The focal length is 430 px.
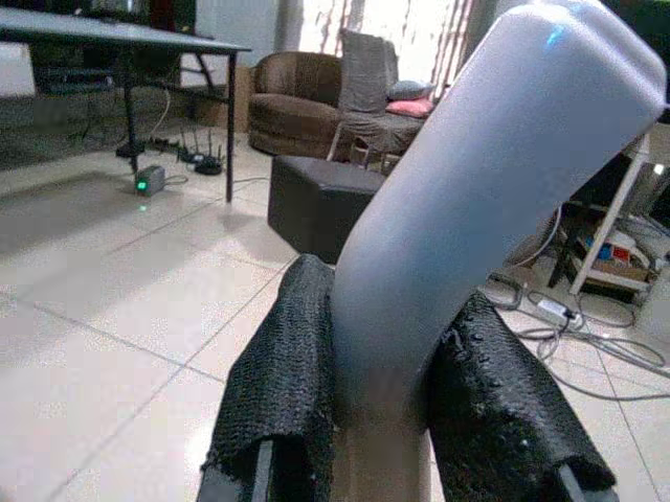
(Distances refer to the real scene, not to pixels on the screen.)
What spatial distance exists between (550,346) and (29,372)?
1.292 m

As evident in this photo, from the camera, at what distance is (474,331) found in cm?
6.6

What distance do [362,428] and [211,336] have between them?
1.028 m

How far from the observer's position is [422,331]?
2.56 inches

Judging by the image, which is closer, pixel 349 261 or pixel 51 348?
pixel 349 261

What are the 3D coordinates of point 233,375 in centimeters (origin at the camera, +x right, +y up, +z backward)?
(-1.5, -2.0, -6.5)

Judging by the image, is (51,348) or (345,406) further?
(51,348)

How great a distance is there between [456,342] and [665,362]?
5.021ft

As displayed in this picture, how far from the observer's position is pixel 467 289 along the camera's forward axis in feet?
0.223

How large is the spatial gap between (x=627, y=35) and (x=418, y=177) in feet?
0.127

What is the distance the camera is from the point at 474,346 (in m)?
0.062

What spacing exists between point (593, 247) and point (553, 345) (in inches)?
17.60

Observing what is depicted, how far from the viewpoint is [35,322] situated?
997 millimetres

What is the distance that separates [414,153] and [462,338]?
0.031 metres

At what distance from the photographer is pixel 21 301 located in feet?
3.462

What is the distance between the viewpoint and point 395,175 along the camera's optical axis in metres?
0.078

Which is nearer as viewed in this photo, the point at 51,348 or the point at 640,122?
the point at 640,122

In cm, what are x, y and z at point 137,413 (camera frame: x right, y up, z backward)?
(-37.8, -32.3, -82.5)

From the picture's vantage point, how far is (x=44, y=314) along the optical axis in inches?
40.47

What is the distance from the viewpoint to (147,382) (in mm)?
891

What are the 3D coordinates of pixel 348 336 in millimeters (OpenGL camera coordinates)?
(3, -15, -72)
